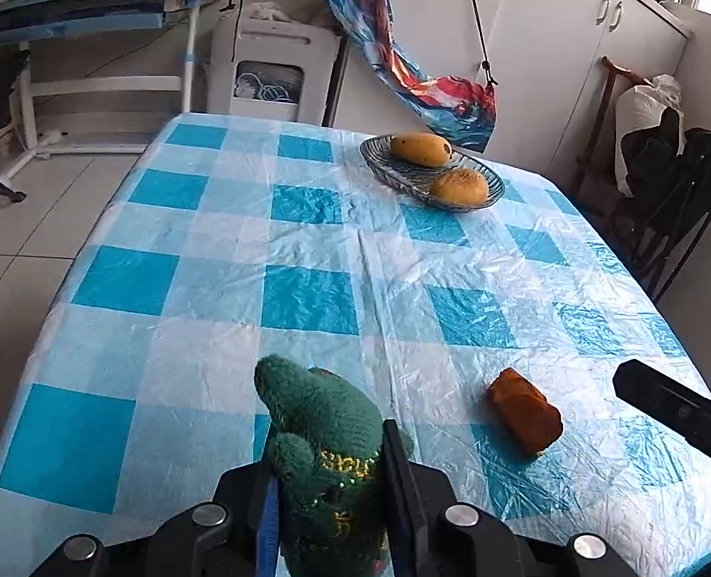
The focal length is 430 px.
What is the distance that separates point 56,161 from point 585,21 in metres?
1.78

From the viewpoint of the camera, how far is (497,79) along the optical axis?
1186 millimetres

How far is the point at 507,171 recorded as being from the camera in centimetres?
51.4

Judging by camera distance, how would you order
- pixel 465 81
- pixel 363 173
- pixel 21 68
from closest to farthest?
1. pixel 363 173
2. pixel 21 68
3. pixel 465 81

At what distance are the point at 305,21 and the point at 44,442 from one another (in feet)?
4.41

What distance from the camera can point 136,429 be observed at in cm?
16.0

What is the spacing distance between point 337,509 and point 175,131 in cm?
41.1

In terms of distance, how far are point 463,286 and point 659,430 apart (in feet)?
0.59

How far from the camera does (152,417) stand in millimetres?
167

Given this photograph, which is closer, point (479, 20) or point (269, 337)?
point (269, 337)

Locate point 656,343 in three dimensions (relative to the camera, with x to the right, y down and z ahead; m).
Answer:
(0.266, 0.042, 0.309)

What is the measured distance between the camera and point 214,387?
0.19 m

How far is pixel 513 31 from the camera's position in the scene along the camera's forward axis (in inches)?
42.47

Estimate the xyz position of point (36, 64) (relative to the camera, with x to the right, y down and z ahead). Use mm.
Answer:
(-1087, -827, 1044)

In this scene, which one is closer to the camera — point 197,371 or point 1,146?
point 197,371

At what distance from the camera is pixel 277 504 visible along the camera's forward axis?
88 mm

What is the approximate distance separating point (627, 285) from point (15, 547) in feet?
1.64

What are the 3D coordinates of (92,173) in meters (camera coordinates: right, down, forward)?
(-0.796, -0.374, 1.111)

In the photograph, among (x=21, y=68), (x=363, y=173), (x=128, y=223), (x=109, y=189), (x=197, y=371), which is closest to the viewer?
(x=197, y=371)

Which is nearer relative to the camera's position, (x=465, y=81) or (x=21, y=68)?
(x=21, y=68)

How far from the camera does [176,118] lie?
41.6cm

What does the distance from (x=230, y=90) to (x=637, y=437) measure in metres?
1.25

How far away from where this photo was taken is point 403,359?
23.3 centimetres
